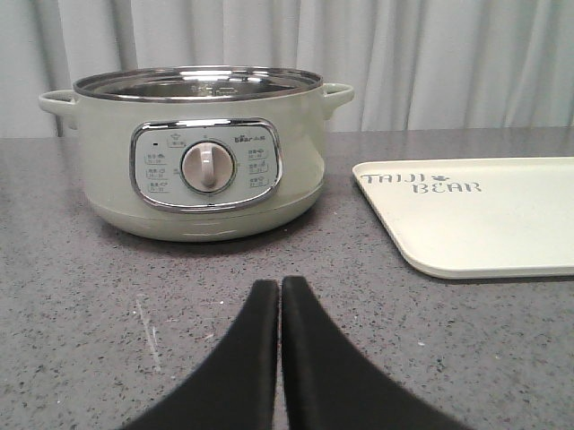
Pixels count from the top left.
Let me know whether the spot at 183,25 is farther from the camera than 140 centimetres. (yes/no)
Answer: No
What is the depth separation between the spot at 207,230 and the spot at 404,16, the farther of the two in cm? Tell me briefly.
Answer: Close to 37.7 centimetres.
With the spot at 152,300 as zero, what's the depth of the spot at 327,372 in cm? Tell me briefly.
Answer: Estimated -25.4 centimetres.
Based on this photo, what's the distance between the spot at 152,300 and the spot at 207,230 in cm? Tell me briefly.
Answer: Somewhere around 7.4 centimetres.
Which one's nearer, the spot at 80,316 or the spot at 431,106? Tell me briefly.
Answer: The spot at 80,316 is nearer the lens.
